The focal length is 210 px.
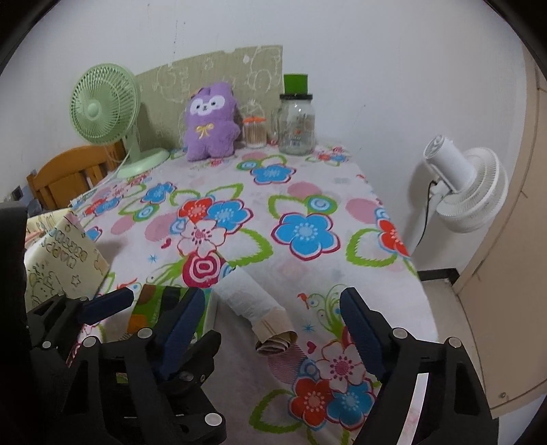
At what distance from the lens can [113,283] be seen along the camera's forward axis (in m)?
0.20

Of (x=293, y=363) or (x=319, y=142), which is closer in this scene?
(x=293, y=363)

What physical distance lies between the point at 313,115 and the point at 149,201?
0.38 m

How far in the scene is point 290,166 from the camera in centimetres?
39.8

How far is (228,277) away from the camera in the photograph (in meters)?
0.18

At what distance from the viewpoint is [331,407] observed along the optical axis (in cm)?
10.7

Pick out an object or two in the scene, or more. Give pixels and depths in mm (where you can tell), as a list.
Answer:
- white paper roll [254, 301]: 161 mm
- wooden chair [68, 174]

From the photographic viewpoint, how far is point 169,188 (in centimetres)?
36.5

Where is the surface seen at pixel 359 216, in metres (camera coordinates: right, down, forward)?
(0.121, -0.024, 0.271)

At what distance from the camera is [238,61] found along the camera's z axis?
41.4 centimetres

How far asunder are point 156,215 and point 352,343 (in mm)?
314

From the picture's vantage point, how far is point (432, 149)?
407 millimetres

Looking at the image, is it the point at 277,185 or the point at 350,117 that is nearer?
the point at 277,185

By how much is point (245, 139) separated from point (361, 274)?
1.451 ft

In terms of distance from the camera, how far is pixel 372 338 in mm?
72

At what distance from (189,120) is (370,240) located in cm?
47.9

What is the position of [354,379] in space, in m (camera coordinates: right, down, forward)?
(0.062, 0.109, 0.121)

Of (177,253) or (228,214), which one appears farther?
(228,214)
